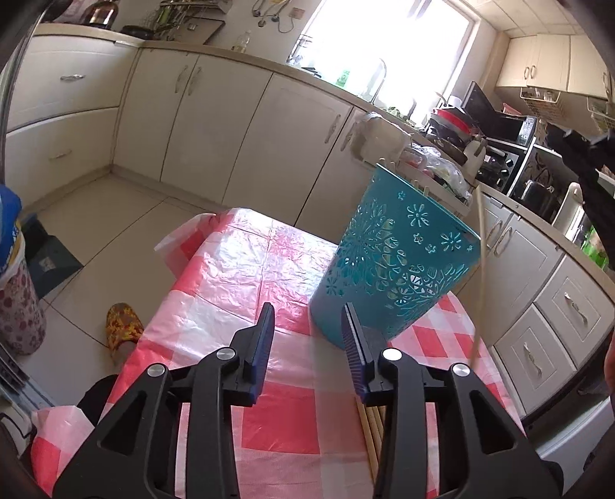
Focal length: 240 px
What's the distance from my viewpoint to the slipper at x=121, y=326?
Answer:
40 centimeters
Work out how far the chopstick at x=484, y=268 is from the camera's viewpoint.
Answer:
81 centimeters
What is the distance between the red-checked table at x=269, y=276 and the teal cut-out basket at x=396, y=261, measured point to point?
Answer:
14 centimeters
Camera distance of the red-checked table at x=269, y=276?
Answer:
26 centimeters
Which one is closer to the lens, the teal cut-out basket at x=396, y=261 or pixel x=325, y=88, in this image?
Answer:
the teal cut-out basket at x=396, y=261
